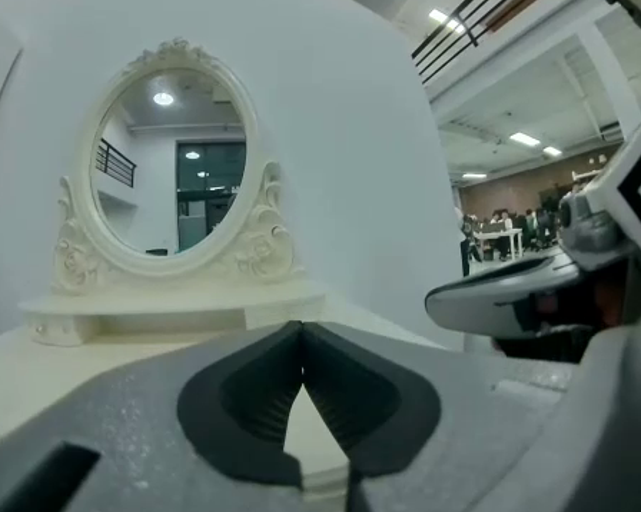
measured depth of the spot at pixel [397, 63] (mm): 715
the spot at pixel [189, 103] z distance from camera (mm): 464
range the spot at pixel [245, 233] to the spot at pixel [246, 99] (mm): 384
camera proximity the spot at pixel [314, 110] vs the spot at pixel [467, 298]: spot at pixel [467, 298]
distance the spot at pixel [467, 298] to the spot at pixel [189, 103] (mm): 744
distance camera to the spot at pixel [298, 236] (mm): 582
